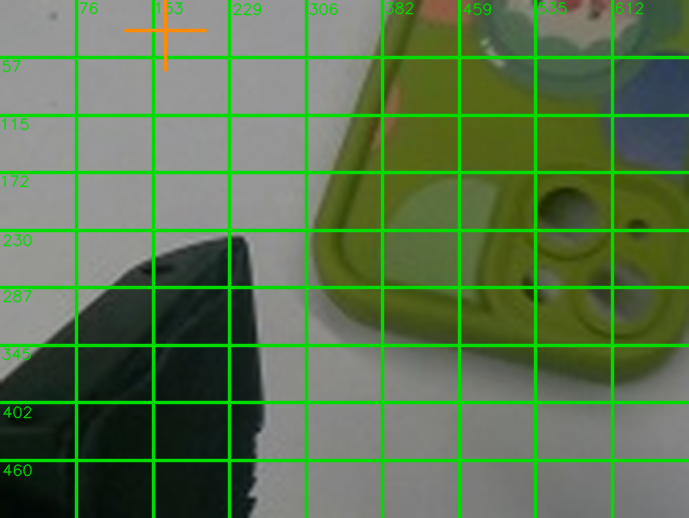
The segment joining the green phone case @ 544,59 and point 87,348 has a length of 5.1 inches.
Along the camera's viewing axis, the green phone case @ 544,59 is 7.0 inches out.
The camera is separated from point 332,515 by 6.6 inches.
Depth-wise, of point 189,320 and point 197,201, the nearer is point 189,320.
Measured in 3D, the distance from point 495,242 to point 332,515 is 2.3 inches.
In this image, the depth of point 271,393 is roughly 7.0 inches.
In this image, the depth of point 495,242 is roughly 6.6 inches.
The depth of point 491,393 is 6.7 inches.
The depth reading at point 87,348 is 3.0 inches.
